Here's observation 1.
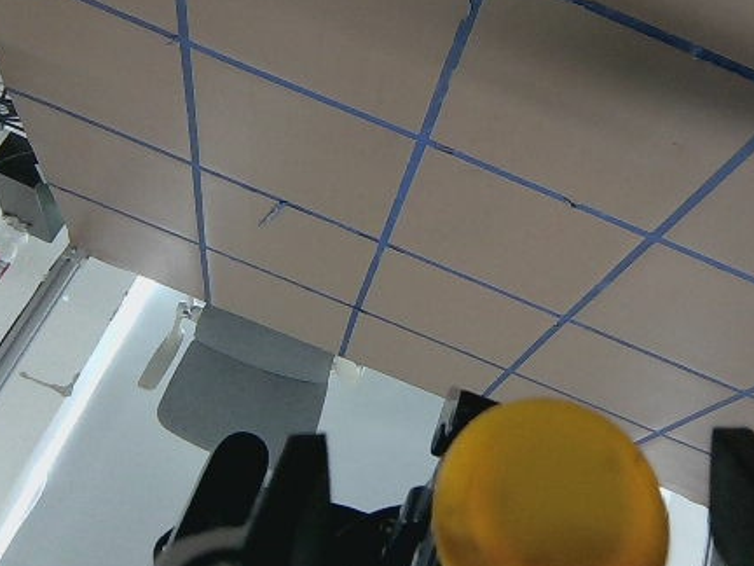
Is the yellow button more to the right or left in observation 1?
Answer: right
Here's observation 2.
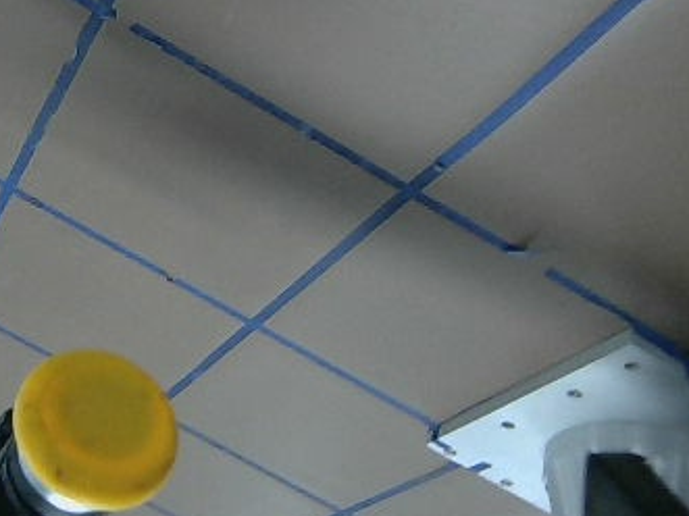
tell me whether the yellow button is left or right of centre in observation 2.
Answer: left
